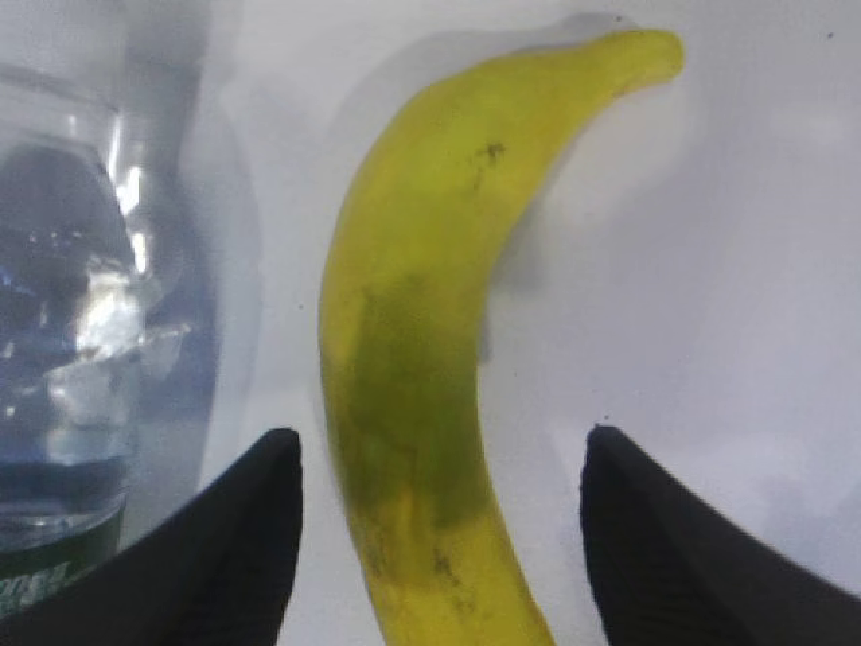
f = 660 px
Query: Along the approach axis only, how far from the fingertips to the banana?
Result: 2.5 cm.
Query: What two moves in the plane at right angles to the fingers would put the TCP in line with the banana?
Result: 0.1 cm to the right, then 4.9 cm up.
